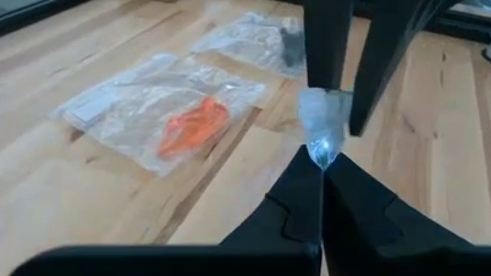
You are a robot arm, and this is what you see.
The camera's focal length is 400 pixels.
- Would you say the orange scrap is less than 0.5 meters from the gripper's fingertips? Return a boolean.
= True
